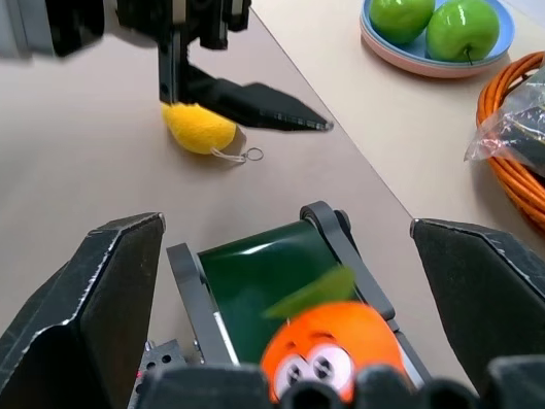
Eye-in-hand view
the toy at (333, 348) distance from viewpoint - 18.7 cm.
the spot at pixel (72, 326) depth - 5.7 cm.
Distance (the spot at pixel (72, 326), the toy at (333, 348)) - 15.0 cm.
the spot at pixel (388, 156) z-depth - 40.4 cm.
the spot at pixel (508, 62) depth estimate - 49.4 cm.
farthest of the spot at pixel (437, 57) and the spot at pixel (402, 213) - The spot at pixel (437, 57).
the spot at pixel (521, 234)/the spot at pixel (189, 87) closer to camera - The spot at pixel (189, 87).
